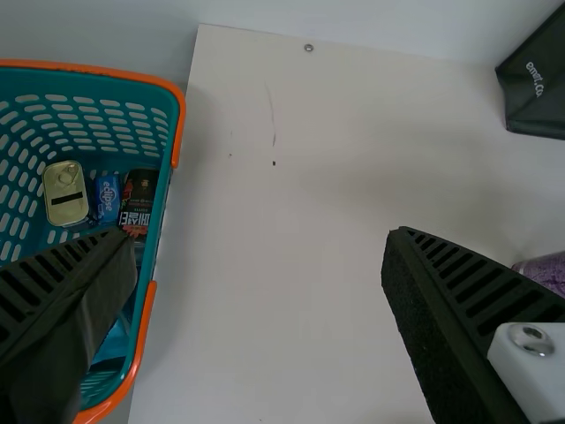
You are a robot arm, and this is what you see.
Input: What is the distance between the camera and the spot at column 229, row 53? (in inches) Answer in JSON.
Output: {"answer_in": 19.9}
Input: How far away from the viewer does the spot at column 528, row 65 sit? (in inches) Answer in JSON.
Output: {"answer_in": 19.9}
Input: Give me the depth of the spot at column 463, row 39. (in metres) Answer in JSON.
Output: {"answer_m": 0.523}
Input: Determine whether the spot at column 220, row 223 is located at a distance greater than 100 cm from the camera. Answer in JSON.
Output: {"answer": false}
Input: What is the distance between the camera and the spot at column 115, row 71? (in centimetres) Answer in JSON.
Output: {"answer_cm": 42.5}
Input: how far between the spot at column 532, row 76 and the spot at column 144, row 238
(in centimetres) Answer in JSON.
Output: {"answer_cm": 60.1}
